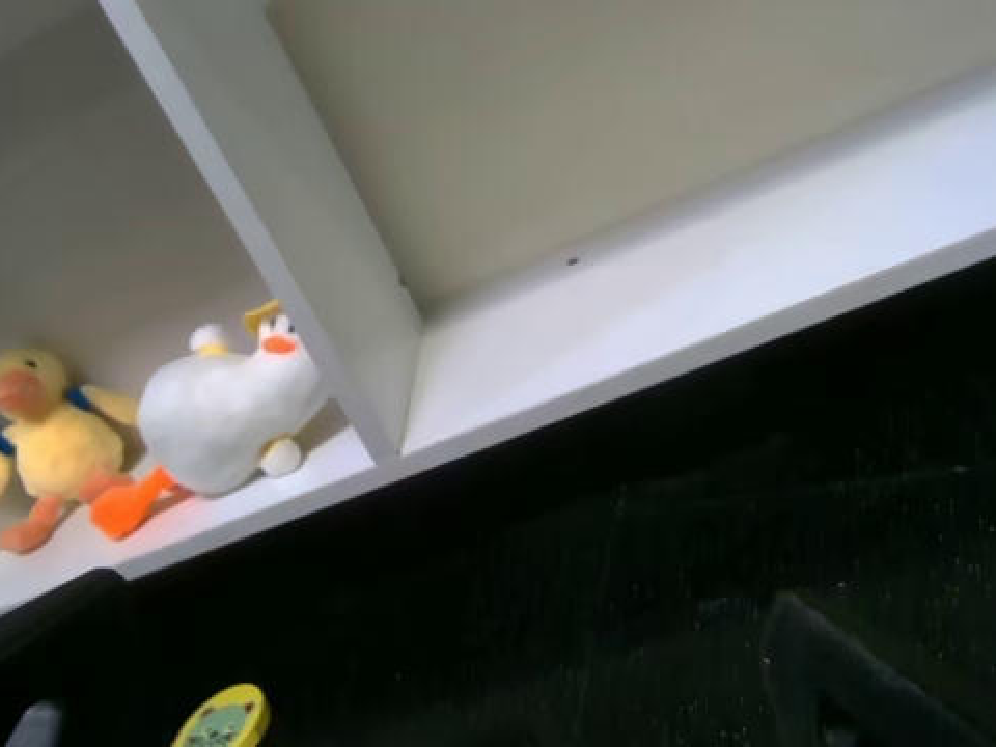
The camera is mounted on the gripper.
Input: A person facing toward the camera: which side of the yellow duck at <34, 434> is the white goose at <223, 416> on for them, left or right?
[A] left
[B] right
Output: [A] left
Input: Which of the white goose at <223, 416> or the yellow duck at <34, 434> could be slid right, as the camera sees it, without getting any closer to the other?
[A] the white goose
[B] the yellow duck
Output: [A] the white goose
